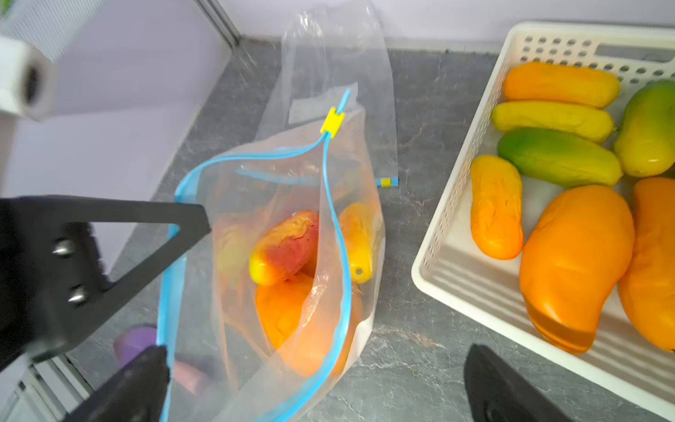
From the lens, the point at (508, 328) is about 29.8 centimeters away.
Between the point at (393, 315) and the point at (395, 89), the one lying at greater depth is the point at (395, 89).
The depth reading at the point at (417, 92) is 51.1 centimeters.
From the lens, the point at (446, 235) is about 41.5 centimeters away.
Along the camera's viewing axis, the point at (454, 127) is 47.1 centimeters out.
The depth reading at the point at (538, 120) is 39.3 centimeters.
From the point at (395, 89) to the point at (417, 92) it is 3.7 centimeters.
